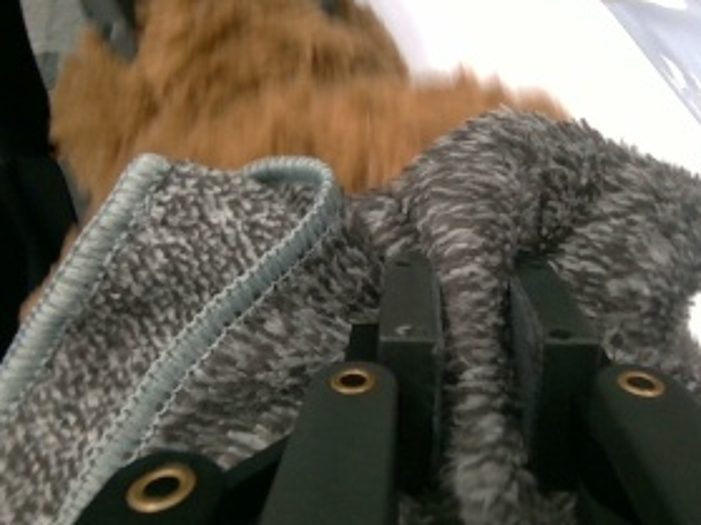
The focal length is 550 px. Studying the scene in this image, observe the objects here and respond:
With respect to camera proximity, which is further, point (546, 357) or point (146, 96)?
point (146, 96)

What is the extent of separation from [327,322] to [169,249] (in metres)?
0.036

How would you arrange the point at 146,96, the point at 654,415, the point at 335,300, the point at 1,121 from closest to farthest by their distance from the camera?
the point at 654,415 → the point at 335,300 → the point at 146,96 → the point at 1,121

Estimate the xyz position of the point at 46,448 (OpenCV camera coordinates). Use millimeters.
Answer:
(-49, 30, 95)

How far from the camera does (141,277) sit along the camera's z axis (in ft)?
0.362

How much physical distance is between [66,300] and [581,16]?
1.071 feet

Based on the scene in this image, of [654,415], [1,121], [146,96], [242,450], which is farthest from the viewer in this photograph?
[1,121]

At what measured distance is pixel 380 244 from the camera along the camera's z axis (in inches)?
4.85

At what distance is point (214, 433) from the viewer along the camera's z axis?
0.092 m

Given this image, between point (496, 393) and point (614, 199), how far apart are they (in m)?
0.066

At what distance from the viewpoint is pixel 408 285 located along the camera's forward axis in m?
0.090

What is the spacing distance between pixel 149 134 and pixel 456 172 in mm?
97

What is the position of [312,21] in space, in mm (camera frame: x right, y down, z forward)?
(-11, -76, 172)

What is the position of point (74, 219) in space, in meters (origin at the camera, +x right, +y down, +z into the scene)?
(-0.189, -0.030, 0.398)

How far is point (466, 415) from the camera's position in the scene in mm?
82

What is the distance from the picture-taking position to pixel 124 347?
10.1 cm

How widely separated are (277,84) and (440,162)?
0.070 m

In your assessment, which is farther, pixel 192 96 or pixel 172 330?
pixel 192 96

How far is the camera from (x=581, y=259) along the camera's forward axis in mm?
111

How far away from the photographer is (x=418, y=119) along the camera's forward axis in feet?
0.543

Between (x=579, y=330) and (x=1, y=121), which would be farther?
(x=1, y=121)

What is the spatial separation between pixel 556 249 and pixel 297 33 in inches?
4.22

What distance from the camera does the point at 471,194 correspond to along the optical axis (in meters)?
0.111
